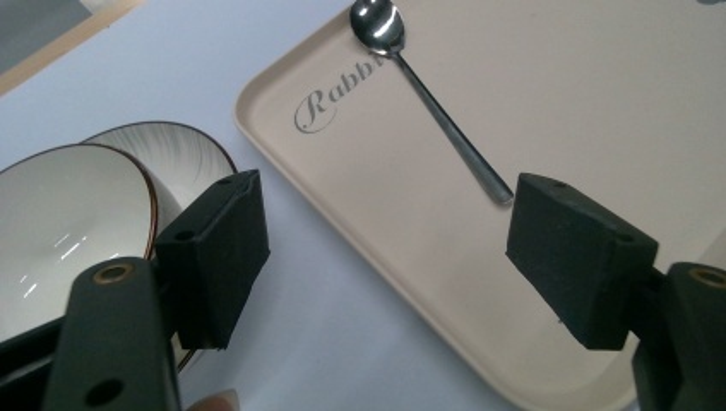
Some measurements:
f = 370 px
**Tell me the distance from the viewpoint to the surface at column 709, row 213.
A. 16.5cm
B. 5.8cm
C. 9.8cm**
A

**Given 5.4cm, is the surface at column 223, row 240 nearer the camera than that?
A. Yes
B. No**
B

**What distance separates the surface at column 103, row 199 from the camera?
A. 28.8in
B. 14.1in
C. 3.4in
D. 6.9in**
D

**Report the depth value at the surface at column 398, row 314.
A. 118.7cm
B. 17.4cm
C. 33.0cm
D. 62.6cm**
B

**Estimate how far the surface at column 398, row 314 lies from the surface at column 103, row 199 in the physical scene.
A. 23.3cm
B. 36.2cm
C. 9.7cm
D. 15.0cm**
D

